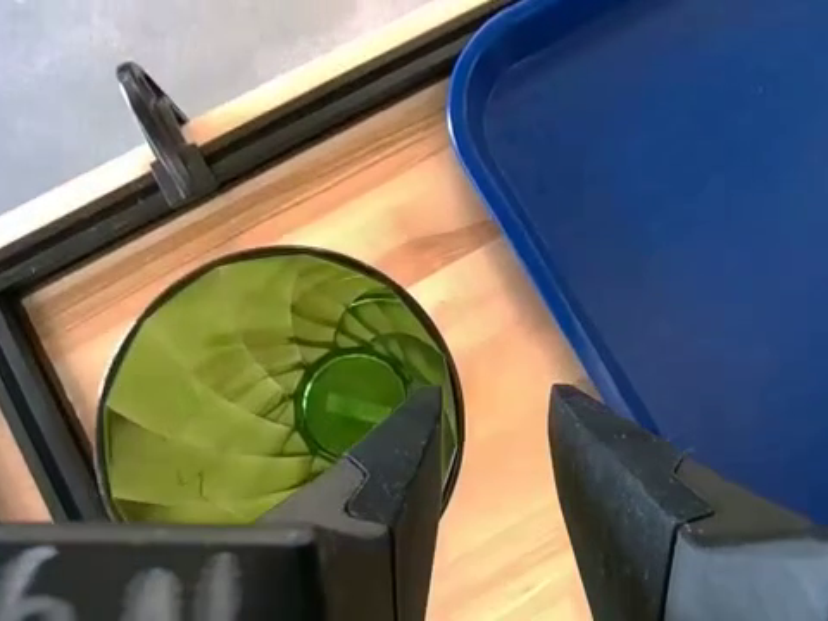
[request] The tray located at 730,154 — how much sideways and how much up or down to line up? Measure in cm.
[reply] Right 14.9 centimeters, up 3.4 centimeters
